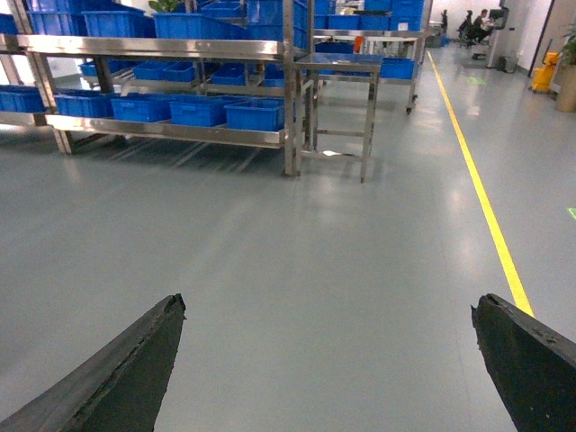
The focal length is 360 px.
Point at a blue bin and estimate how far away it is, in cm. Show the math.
Pixel: (255, 114)
Endpoints: (227, 114), (284, 114)
Size in the image = 284 - 227 = 57 px
True size ~ 38.8 cm
Distance = focal length * true size / size in the image = 360 * 38.8 / 57 = 245.1 cm
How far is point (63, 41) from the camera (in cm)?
243.8
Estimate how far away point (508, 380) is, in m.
0.085
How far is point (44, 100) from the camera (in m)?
2.745
